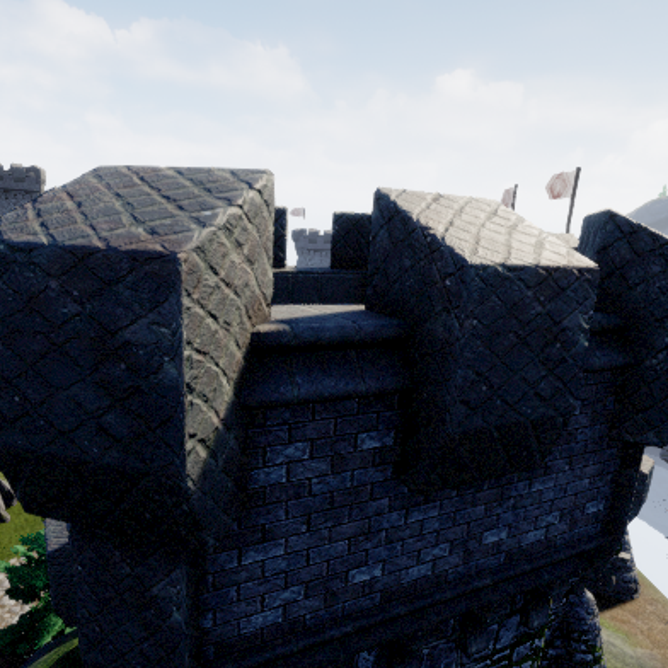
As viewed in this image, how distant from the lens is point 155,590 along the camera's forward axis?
3.48 metres

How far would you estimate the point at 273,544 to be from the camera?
3.88 m

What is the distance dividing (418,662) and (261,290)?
172 inches

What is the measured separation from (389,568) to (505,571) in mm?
1480

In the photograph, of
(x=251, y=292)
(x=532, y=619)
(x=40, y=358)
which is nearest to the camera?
(x=40, y=358)

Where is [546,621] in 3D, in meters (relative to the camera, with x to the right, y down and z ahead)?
(2.61, 3.54, 6.39)

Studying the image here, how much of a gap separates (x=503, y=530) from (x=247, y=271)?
3.62 meters

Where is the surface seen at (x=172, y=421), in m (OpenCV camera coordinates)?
(-0.84, 0.47, 2.80)

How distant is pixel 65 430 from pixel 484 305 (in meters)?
2.74

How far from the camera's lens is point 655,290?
5.39 metres

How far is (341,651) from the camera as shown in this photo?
4.52 meters

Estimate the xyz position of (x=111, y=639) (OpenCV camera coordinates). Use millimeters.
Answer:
(-1593, 2196, 3663)

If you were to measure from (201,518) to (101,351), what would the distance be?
1.10 metres

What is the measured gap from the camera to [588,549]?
231 inches

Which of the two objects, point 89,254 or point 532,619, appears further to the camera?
point 532,619

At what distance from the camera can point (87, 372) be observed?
2.89m

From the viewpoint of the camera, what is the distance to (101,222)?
121 inches

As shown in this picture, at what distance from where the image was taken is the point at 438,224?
4.16 metres

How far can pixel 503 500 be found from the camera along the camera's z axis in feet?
16.6

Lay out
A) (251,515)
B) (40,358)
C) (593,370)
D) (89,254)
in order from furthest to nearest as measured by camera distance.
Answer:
(593,370), (251,515), (40,358), (89,254)

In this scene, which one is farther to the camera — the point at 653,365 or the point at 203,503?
the point at 653,365

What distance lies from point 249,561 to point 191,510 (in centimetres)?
106
